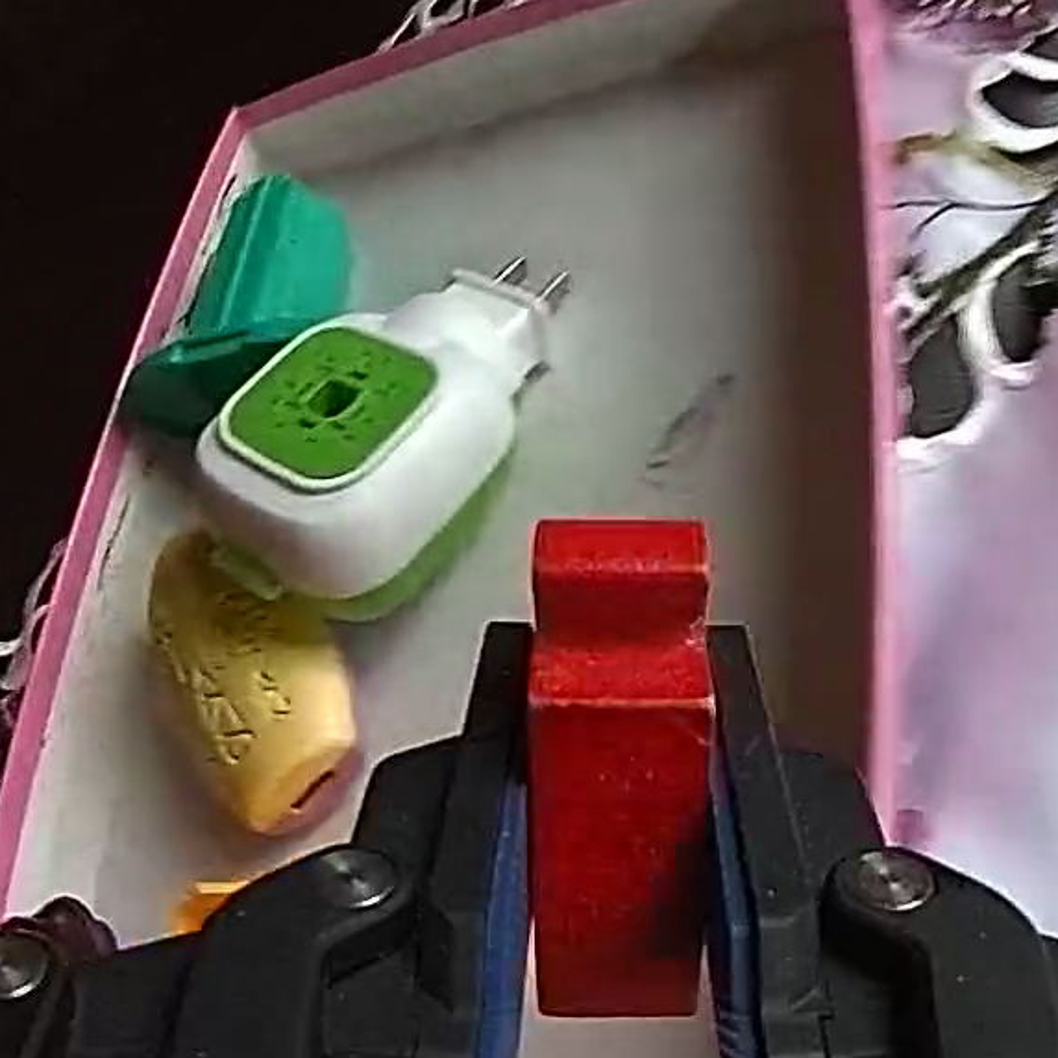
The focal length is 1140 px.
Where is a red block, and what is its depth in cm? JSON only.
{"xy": [620, 589], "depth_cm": 10.0}
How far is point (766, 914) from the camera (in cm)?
7.8
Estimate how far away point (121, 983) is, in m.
0.072
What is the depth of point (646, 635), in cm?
10.1
